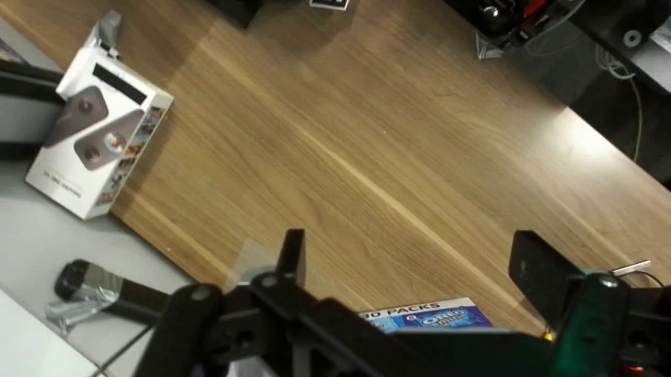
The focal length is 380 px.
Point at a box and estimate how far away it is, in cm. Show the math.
Position in the image: (115, 109)
Opposite edges: (52, 199), (130, 68)
Size in pixels = √((130 − 52)² + (199 − 68)²) = 152 px
Physical size ≈ 24.0 cm
Distance = focal length × physical size / size in pixels = 380 × 24.0 / 152 = 60.0 cm
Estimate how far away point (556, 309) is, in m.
0.129
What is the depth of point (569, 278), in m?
0.125
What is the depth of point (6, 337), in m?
0.397
